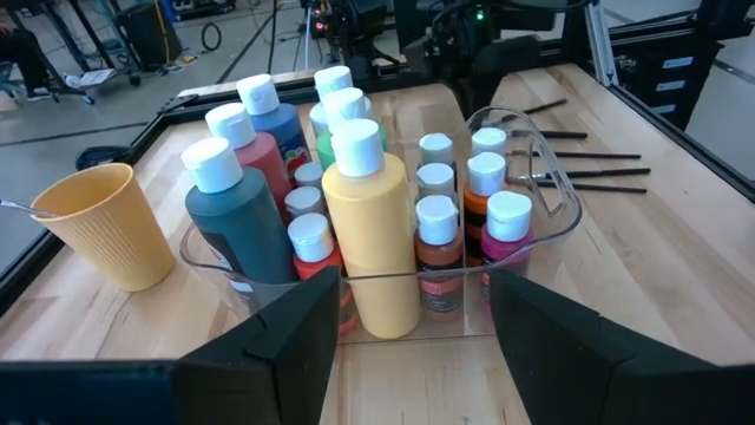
If I drag the tall yellow bottle at [366, 188] straight toward the cup, which way does it move in the image, right or left?
=> left
Relative to the cup, is a rightward gripper move in the camera view a move away from or toward it?
=> away from
Would a camera move just long enough to touch the cup be too short to touch the tall yellow bottle at [366, 188]?
=> no
If pixel size alone were used to judge real size, would that method underestimate or overestimate the tall yellow bottle at [366, 188] relative to the cup?
=> overestimate
